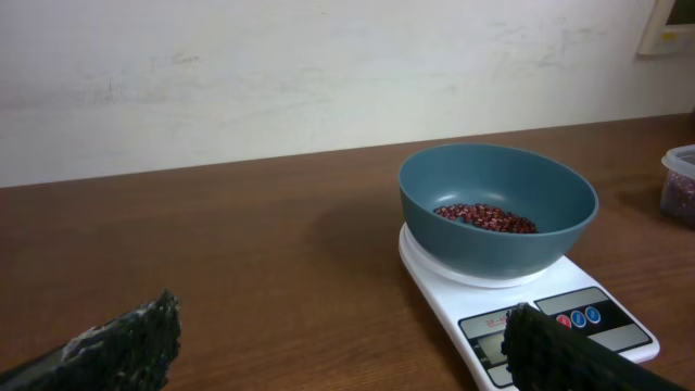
Euclidean the surface at x=395, y=29–the surface at x=475, y=371 (cm):
51.0
depth of the surface at x=653, y=275 (cm):
35.7
the surface at x=165, y=185 depth (from camera) (cm):
53.6
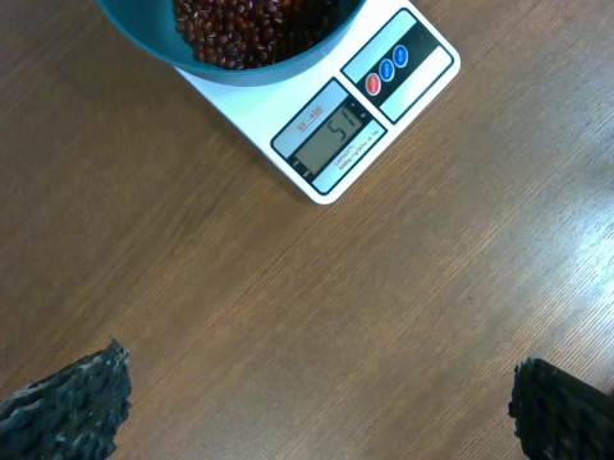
Euclidean the surface at x=113, y=263–the surface at x=220, y=400 (cm):
13.2
depth of the surface at x=22, y=281 (cm):
32.6
the surface at x=545, y=176 depth (from camera) (cm):
30.9
